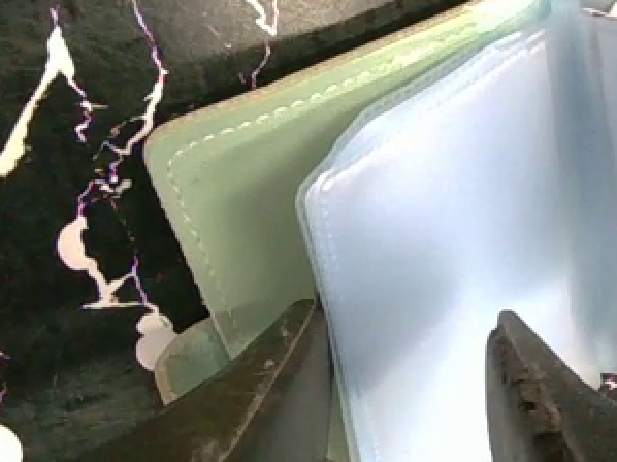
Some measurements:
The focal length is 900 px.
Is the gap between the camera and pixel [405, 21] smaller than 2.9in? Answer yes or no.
no
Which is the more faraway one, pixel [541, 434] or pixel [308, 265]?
That's pixel [308, 265].
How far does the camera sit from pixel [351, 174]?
Roughly 5.4in.
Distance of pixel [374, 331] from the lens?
It's 6.0in away.
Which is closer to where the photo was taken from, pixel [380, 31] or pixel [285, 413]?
Pixel [285, 413] is nearer.
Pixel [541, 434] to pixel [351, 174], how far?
They're about 2.4in apart.
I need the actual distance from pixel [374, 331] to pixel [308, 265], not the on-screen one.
Approximately 0.6in.
